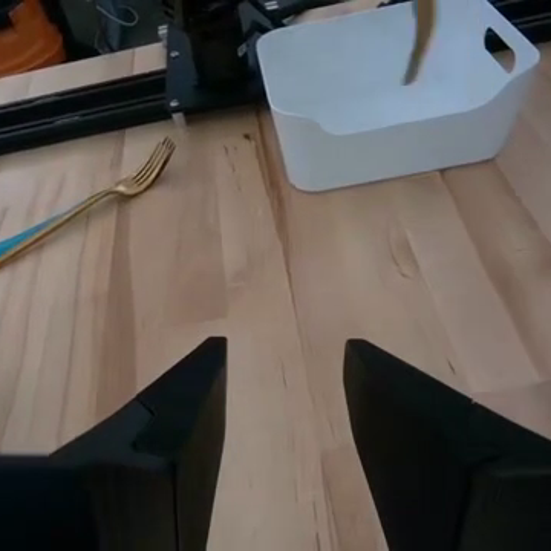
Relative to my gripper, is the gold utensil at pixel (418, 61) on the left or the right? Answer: right
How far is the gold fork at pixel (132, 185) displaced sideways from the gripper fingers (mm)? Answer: 120 millimeters left
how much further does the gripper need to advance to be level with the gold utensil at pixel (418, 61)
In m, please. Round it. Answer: 0.41 meters
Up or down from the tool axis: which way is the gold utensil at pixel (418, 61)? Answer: up
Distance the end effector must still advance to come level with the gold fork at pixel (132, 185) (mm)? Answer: 362 millimeters
